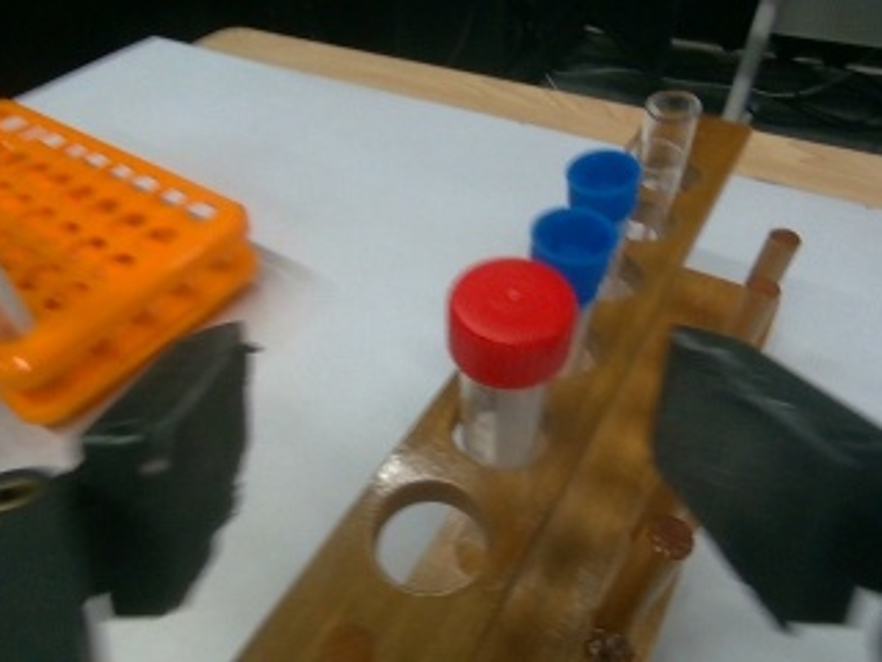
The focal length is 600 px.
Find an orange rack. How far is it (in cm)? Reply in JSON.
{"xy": [117, 241], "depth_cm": 26.4}
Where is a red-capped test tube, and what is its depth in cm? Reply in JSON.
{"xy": [511, 299], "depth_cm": 9.6}
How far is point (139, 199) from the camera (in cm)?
28.7
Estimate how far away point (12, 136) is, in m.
0.349
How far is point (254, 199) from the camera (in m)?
0.364
